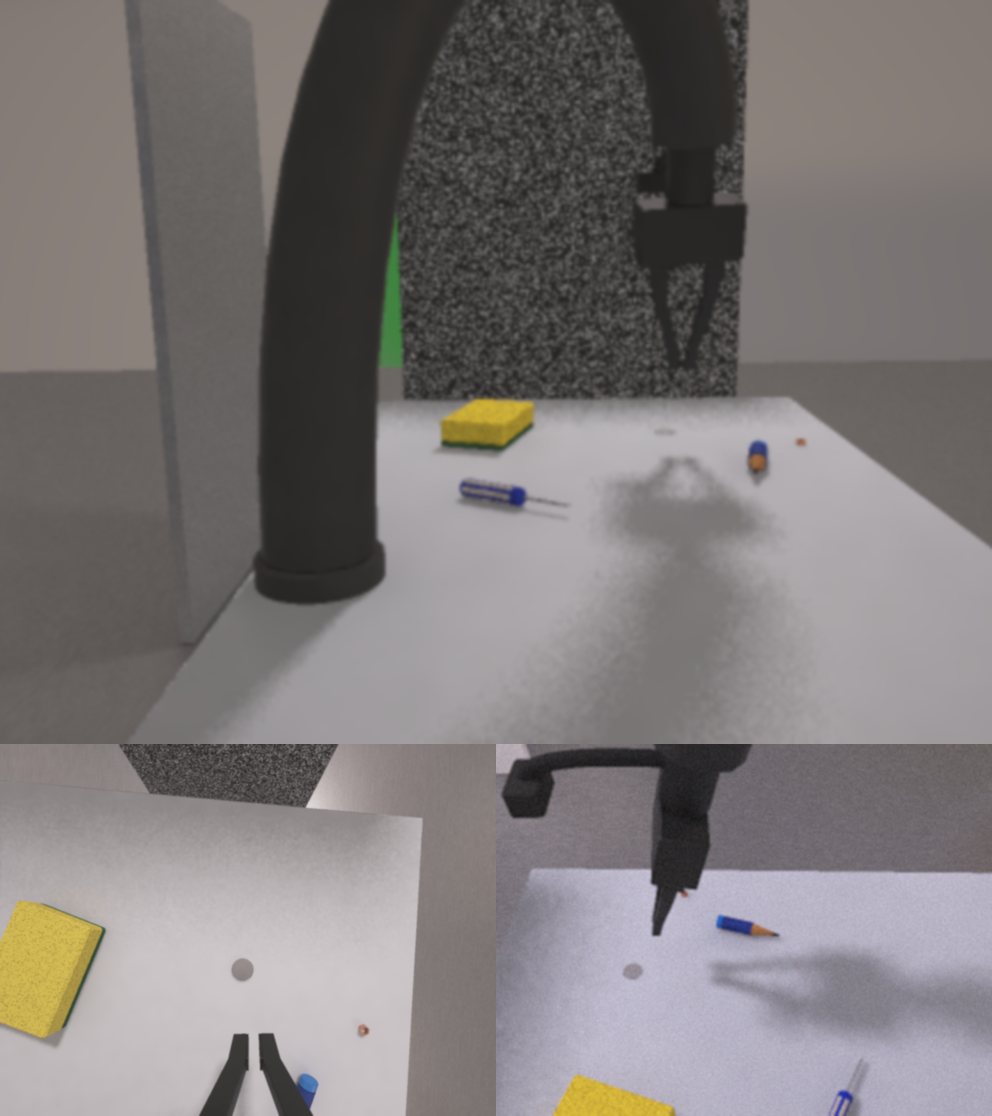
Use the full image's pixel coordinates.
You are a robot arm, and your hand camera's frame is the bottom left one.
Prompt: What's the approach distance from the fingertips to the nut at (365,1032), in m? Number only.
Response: 0.072

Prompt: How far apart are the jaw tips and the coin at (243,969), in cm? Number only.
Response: 8.7

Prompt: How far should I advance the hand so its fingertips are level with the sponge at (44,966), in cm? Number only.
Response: 5.4

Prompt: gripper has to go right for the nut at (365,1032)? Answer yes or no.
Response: Yes

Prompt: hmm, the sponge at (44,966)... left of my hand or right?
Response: left

